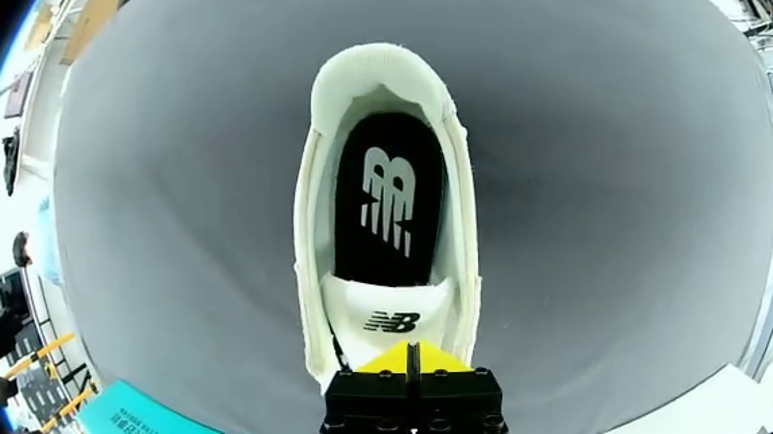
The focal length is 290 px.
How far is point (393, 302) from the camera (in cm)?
10.8
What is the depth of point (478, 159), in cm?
19.0
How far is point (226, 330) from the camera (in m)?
0.215
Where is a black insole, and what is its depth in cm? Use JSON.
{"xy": [388, 192], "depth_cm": 15.4}
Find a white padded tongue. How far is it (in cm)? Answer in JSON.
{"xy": [373, 317], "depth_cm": 11.0}
